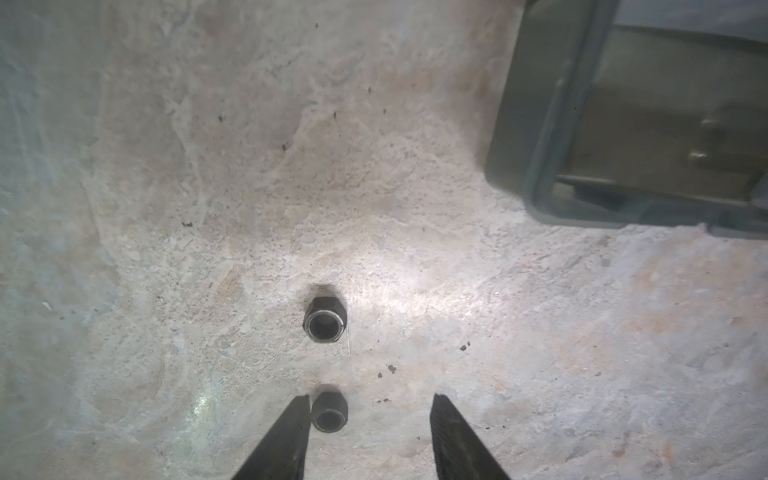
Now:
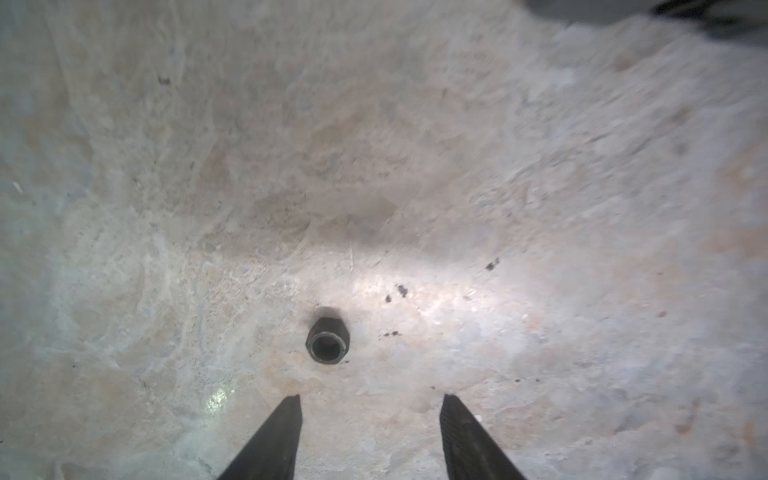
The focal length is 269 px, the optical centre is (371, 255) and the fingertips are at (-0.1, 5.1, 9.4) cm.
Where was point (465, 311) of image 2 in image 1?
[444, 380]
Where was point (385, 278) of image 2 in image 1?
[377, 360]
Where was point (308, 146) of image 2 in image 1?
[312, 268]
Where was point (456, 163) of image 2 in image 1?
[434, 276]
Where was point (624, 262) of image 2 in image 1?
[567, 339]
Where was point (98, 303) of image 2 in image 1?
[119, 392]
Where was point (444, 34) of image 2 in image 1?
[422, 190]
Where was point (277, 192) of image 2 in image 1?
[285, 302]
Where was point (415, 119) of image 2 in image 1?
[401, 247]
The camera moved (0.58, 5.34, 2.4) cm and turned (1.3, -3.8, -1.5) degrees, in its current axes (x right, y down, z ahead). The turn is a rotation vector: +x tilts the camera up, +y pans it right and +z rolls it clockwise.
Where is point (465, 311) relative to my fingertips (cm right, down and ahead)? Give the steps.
In image 1: (444, 380)
Lens distortion: small
Corrected for the turn = (444, 380) rotated by (-1.3, 3.8, 1.5) degrees = (461, 392)
Parallax in y = 392 − 311 = 81 px
Pixels from centre = 392 − 255 = 137 px
Depth = (focal length × move down − pixels from centre × move ahead) / parallax = (269 × 5.34 − 137 × 2.4) / 81 = (1436.46 − 328.8) / 81 = 1107.66 / 81 = 13.7 cm
Right of the camera ≈ 4.8 cm
Down from the camera ≈ 2.7 cm
Offset = (right, down, depth) − fingertips = (4.8, 2.7, 13.7) − (-0.1, 5.1, 9.4) = (4.9, -2.4, 4.3) cm
Is that point where the fingertips would close? no
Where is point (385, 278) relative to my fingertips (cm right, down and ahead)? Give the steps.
In image 1: (377, 360)
Lens distortion: small
Corrected for the turn = (377, 360) rotated by (-1.3, 3.8, 1.5) degrees = (392, 368)
Parallax in y = 368 − 278 = 90 px
Pixels from centre = 368 − 255 = 113 px
Depth = (focal length × move down − pixels from centre × move ahead) / parallax = (269 × 5.34 − 113 × 2.4) / 90 = (1436.46 − 271.2) / 90 = 1165.26 / 90 = 12.9 cm
Right of the camera = (x − centre x) × depth / focal length = (385 − 371) × 12.9 / 269 = 0.7 cm
Down from the camera = (y − centre y) × depth / focal length = (278 − 255) × 12.9 / 269 = 1.1 cm
Offset = (right, down, depth) − fingertips = (0.7, 1.1, 12.9) − (-0.1, 5.1, 9.4) = (0.8, -4.0, 3.5) cm
Is that point where the fingertips would close? no
